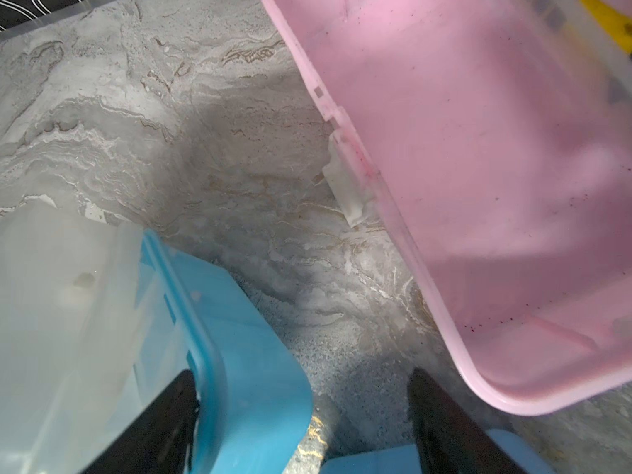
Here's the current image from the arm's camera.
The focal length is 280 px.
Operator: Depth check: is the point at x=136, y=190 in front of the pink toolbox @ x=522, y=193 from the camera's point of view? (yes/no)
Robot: no
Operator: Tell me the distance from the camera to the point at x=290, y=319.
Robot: 219 mm
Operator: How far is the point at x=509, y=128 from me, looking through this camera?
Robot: 197 mm
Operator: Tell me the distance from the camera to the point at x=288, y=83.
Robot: 236 mm
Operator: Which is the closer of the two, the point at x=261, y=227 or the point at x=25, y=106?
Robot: the point at x=261, y=227
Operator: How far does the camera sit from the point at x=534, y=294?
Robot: 187 mm
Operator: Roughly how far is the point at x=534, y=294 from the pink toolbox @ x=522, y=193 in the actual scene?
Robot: 62 mm
